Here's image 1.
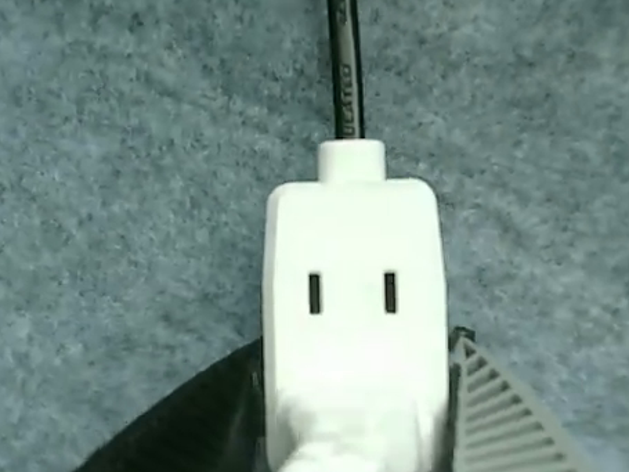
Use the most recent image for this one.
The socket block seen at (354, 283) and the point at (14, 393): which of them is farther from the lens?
point at (14, 393)
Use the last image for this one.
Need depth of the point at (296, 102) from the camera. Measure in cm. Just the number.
12.5
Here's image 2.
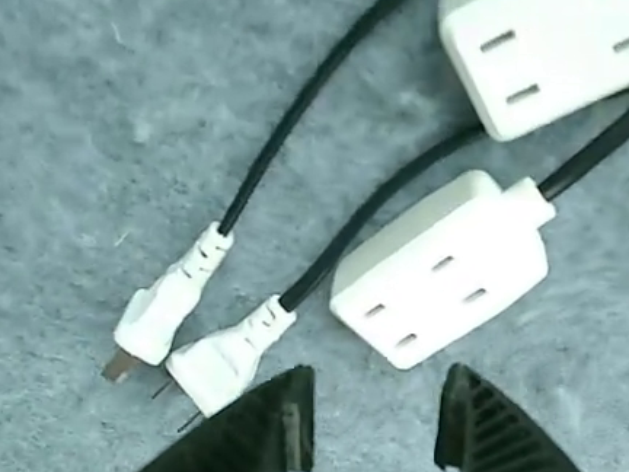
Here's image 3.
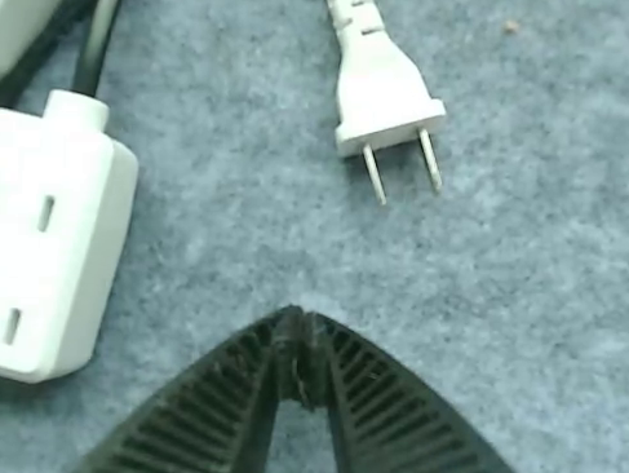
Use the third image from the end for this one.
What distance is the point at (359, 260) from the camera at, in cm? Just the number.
10.1
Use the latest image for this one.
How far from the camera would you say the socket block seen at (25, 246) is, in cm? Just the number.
11.3
